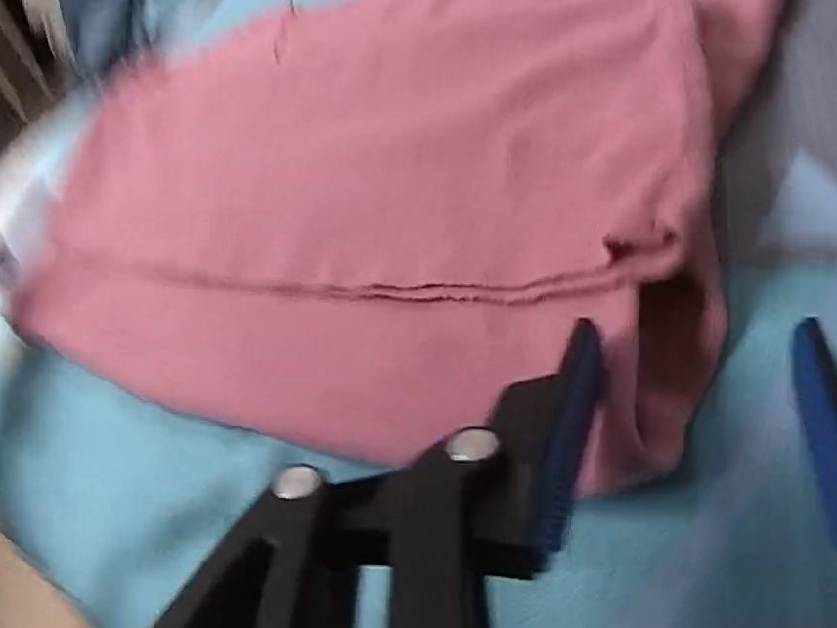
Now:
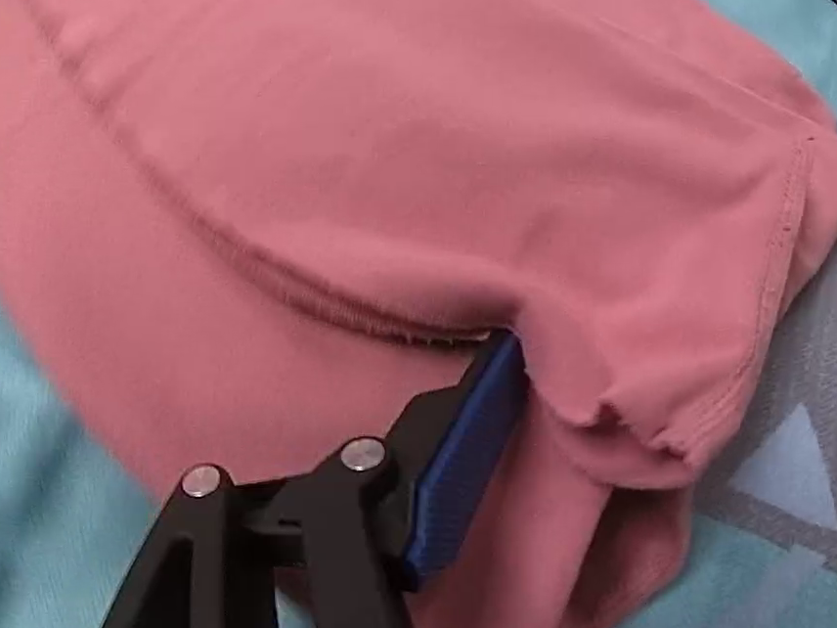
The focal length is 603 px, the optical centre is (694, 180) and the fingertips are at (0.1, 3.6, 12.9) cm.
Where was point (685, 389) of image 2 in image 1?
[654, 188]
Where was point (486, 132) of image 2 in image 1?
[465, 124]
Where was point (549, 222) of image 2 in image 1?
[521, 143]
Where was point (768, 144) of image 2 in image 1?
out of view
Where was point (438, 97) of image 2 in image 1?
[426, 126]
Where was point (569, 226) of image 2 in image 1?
[536, 137]
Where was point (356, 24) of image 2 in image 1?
[360, 125]
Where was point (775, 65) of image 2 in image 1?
out of view
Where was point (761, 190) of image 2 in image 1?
[662, 25]
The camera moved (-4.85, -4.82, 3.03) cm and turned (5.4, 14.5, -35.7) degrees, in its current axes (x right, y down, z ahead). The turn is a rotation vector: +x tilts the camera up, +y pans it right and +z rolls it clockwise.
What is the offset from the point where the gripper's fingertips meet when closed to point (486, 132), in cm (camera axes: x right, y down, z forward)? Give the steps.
Same point in image 1: (465, 124)
Lens distortion: too large to triangulate
Depth by eye ≈ 14.2 cm
Right of the camera ≈ -5.1 cm
Down from the camera ≈ -1.2 cm
Offset = (right, down, depth) - fingertips = (-5.1, -1.2, 14.2) - (0.1, 3.6, 12.9) = (-5.2, -4.8, 1.3) cm
Would closing now pinch that exact spot? no
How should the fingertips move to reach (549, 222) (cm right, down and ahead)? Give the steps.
Same point in image 1: (521, 143)
Lens distortion: small
With the camera's turn undone = (521, 143) rotated by (-5.4, -14.5, 35.7) degrees = (396, 44)
Parallax in y = 44 - 222 = -178 px
Pixels from centre = 44 - 180 = -136 px
Depth = (focal length * move down - pixels from centre * move ahead) / parallax = (603 * (-4.82) - (-136) * 3.03) / (-178) = (-2906.46 - (-412.08)) / (-178) = -2494.38 / (-178) = 14.0 cm
Right of the camera = (x - centre x) * depth / focal length = (549 - 694) * 14.0 / 603 = -3.4 cm
Down from the camera = (y - centre y) * depth / focal length = (222 - 180) * 14.0 / 603 = 1.0 cm
Offset = (right, down, depth) - fingertips = (-3.4, 1.0, 14.0) - (0.1, 3.6, 12.9) = (-3.5, -2.6, 1.1) cm
Would closing now pinch that exact spot? no
